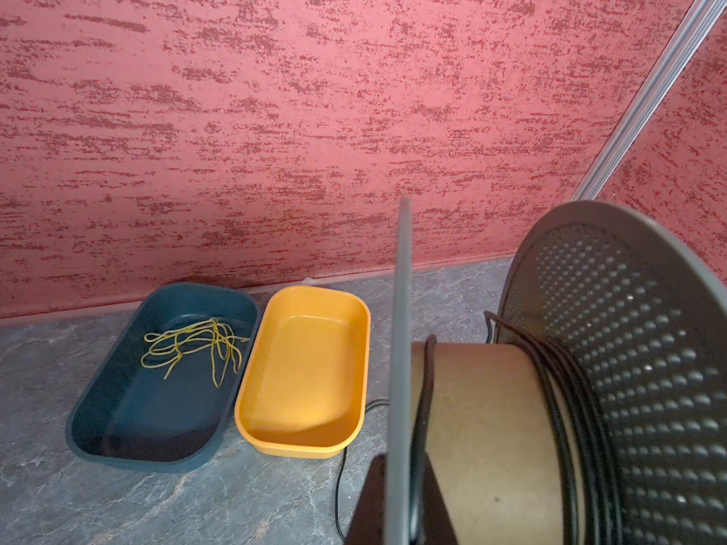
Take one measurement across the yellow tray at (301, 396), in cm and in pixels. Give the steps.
True size ~ 25.0 cm
Edge pixels: (294, 456), (315, 287)
Size in pixels = sqrt((315 - 294)**2 + (456 - 287)**2) = 170 px
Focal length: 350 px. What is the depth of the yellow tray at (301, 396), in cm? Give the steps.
Depth = focal length * true size / size in pixels = 350 * 25.0 / 170 = 51.5 cm
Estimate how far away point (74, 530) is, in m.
0.380
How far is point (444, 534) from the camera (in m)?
0.067
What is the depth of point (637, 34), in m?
0.577
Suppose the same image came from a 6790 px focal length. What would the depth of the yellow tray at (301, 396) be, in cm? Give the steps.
Depth = focal length * true size / size in pixels = 6790 * 25.0 / 170 = 998.5 cm
